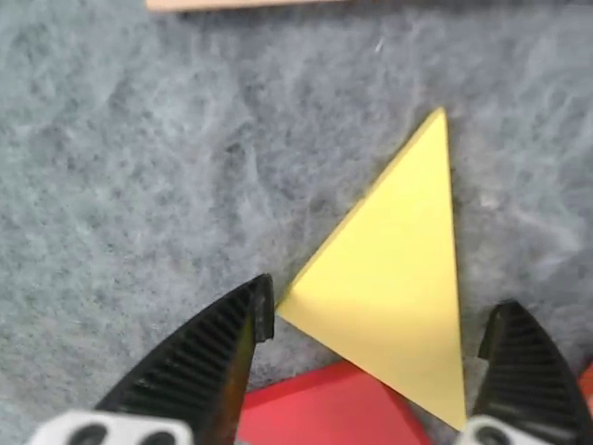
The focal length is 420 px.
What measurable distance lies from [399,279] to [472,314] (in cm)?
2.3

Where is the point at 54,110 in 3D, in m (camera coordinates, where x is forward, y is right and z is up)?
(0.107, -0.060, 0.027)

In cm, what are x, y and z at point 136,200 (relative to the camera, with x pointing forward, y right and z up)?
(11.5, -4.3, 0.5)

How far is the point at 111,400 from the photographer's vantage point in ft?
0.263

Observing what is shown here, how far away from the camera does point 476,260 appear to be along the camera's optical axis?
0.107 m

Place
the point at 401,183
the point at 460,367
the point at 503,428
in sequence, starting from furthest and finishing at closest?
the point at 460,367
the point at 401,183
the point at 503,428

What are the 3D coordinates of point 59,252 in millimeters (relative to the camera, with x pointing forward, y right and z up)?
(129, -71, -11)

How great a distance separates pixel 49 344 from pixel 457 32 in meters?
0.158

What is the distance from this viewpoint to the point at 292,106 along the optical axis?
96mm

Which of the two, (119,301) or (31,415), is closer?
(119,301)

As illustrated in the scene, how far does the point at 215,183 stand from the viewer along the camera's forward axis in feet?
0.356

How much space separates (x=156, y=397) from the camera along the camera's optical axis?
82 millimetres

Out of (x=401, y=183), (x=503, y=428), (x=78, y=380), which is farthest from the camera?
(x=78, y=380)

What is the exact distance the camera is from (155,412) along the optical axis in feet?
0.259

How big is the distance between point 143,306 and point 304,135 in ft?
0.252

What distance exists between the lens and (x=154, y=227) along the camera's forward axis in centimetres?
11.8

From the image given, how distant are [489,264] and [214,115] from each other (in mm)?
78

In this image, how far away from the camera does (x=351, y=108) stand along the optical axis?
9.4 cm

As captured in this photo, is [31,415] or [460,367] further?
[31,415]

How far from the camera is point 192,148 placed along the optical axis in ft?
0.346

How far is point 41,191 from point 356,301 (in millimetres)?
94

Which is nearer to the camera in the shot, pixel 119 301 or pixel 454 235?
pixel 454 235

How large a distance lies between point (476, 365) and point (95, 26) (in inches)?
5.24
